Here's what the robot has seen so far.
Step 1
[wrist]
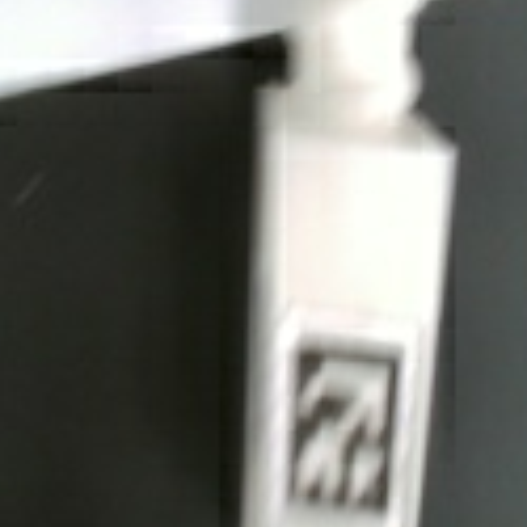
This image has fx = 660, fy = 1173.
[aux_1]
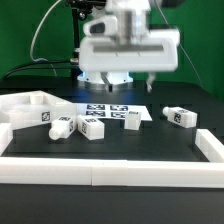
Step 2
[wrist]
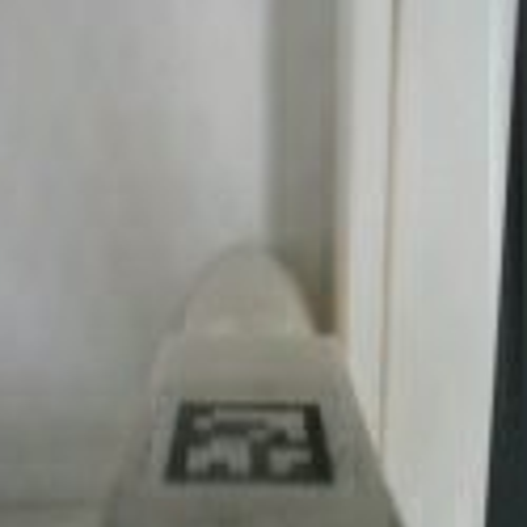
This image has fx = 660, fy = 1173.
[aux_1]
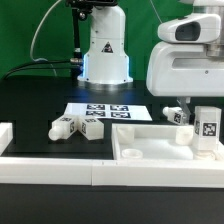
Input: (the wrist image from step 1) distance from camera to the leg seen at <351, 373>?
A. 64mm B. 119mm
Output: B.
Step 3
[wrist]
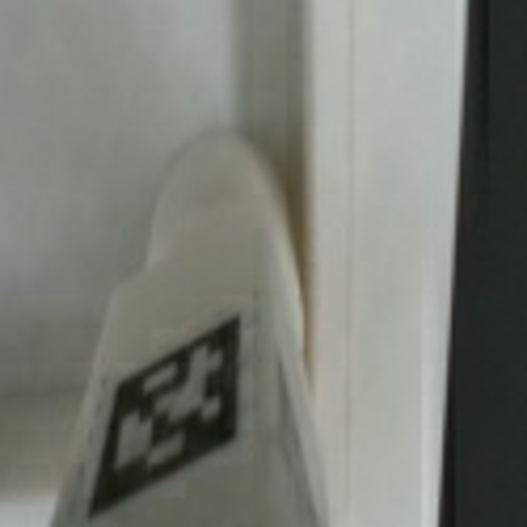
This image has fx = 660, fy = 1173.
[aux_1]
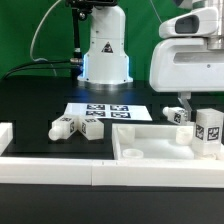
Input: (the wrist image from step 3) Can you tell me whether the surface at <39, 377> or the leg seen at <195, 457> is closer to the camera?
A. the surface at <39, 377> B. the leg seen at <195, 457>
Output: B.
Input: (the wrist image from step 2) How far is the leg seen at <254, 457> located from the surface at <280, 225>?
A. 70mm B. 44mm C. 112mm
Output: A.
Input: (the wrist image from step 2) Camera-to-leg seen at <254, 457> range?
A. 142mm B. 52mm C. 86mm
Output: C.
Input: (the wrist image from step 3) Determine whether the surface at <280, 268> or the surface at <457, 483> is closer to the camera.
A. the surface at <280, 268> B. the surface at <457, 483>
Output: A.
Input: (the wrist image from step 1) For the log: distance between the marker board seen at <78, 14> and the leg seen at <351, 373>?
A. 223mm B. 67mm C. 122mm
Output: B.
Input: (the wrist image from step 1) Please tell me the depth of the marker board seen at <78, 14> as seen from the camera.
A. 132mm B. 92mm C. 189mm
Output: A.
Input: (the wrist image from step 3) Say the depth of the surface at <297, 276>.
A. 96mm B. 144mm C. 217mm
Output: B.
